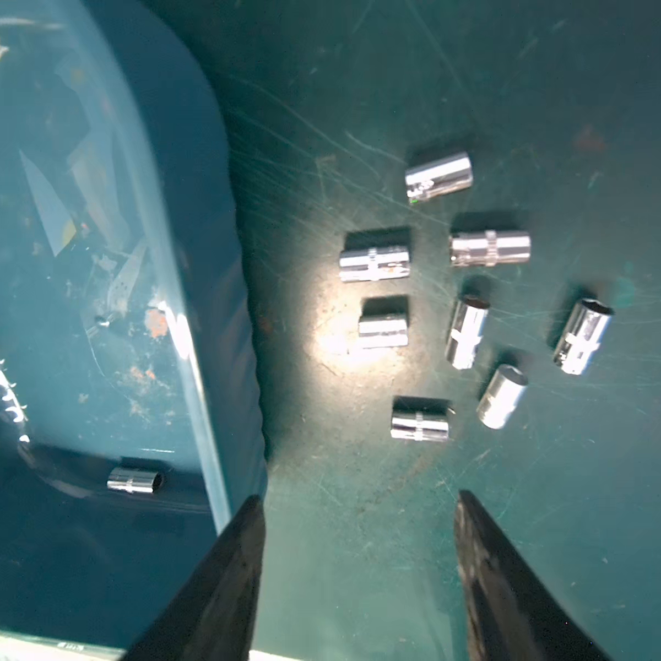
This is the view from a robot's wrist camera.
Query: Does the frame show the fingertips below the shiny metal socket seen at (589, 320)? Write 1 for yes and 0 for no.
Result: 1.
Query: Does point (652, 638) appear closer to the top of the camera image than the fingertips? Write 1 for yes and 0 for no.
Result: 0.
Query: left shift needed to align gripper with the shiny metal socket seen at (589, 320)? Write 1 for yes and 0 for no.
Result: 0
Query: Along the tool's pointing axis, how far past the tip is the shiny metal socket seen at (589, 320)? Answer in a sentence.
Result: The approach depth from the fingertips to the shiny metal socket seen at (589, 320) is about 5.9 centimeters.
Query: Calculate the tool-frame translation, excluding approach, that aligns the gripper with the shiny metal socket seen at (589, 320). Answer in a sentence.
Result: To center the shiny metal socket seen at (589, 320) on the tool axis, the gripper moves 8.6 centimeters to the right and 2.7 centimeters up.
